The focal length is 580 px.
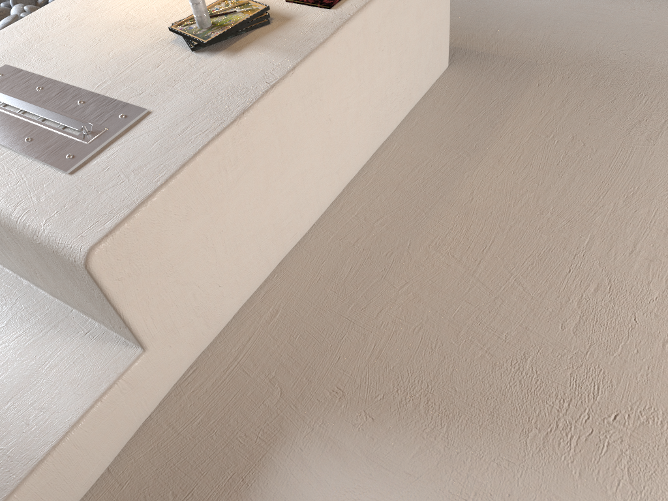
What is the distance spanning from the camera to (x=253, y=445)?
1.55 m

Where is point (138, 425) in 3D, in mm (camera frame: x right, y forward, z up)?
(-552, 1635, -498)

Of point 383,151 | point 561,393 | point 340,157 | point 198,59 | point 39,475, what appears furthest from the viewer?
point 383,151

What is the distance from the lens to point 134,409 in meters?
1.60

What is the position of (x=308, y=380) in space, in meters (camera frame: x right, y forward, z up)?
(-0.07, 1.66, -0.38)

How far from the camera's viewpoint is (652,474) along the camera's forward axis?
4.48ft

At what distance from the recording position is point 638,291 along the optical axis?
1.71 m

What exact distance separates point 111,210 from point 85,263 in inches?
5.9

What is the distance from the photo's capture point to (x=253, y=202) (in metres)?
1.75

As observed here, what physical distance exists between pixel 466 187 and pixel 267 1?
0.97m

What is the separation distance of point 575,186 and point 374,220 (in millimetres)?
715

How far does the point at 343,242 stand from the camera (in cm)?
201

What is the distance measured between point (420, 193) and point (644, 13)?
5.17 feet

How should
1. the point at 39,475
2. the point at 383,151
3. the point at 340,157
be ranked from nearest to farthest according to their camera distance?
the point at 39,475 < the point at 340,157 < the point at 383,151

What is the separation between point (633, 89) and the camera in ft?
7.70

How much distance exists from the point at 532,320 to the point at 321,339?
0.63 metres

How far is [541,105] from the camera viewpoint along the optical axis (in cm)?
236

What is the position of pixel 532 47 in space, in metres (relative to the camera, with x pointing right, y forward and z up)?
(0.91, 2.66, 0.92)

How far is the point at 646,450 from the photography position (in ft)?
4.61

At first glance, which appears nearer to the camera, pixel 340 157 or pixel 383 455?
pixel 383 455

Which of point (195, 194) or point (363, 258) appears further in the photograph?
point (363, 258)

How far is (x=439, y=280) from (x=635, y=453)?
0.71 meters

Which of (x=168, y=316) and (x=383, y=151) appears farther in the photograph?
(x=383, y=151)
